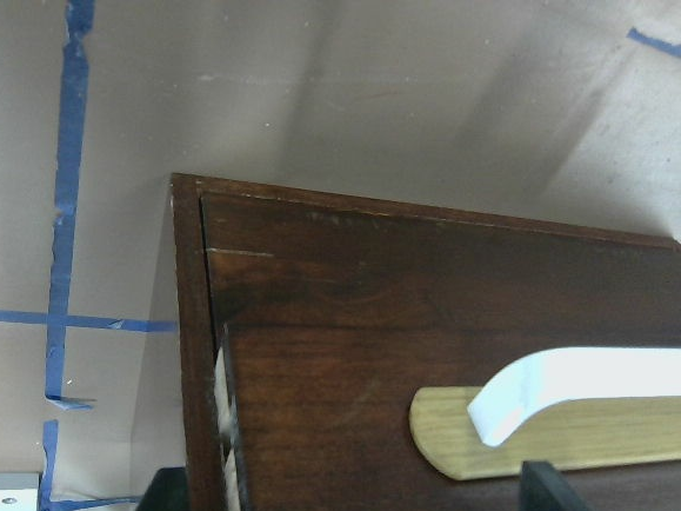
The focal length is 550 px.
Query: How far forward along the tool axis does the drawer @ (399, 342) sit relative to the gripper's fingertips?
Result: About 4.9 centimeters
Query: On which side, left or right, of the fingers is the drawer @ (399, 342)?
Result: Right
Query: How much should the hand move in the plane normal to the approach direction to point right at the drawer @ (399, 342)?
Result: Right 2.2 centimeters, up 3.1 centimeters
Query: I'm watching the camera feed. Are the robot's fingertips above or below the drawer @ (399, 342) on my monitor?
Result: Below
